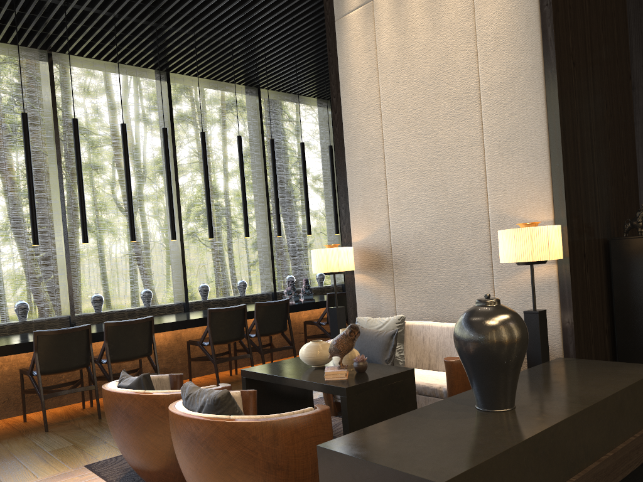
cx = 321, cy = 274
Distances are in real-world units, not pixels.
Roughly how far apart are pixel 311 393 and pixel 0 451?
2.32 metres

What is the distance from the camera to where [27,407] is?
17.1ft

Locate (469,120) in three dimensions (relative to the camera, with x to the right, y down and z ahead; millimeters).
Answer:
(1087, -1126, 4086)

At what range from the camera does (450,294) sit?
4323mm

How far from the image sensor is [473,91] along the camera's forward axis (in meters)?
4.05

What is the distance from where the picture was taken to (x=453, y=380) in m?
3.41

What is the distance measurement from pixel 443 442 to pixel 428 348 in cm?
216

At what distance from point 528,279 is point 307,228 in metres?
4.12

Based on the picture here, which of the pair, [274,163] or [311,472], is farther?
[274,163]

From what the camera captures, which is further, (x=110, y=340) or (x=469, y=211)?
(x=110, y=340)

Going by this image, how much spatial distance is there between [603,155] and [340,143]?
219 cm

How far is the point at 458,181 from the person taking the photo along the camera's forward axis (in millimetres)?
4193

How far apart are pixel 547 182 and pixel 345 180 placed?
6.39 ft

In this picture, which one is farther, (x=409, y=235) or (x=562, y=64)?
(x=409, y=235)

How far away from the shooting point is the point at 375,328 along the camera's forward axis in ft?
14.3

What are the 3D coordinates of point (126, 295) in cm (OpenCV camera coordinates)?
(-250, 28, 713)

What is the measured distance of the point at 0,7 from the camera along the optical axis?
18.1ft

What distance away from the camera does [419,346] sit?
4209 mm

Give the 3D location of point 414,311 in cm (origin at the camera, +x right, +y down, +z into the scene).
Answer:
(77, 31, 461)

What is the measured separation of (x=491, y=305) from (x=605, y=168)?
2.28 meters

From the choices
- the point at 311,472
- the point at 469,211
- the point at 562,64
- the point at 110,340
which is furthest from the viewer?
the point at 110,340

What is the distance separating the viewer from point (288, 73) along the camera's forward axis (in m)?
8.05

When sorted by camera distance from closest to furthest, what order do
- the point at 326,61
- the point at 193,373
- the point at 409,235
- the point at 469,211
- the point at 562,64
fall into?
the point at 562,64
the point at 469,211
the point at 409,235
the point at 193,373
the point at 326,61
